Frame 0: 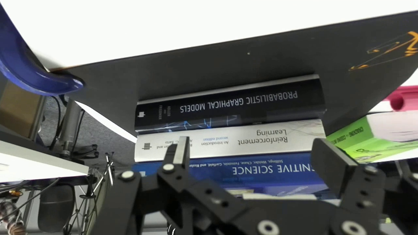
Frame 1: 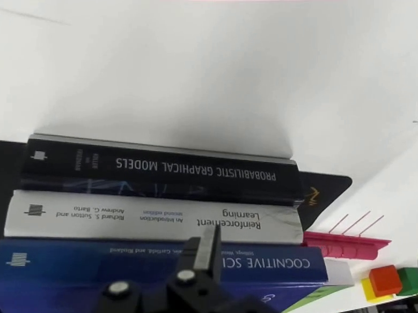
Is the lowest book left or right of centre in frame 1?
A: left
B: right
A: left
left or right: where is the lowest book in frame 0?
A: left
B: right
B: right
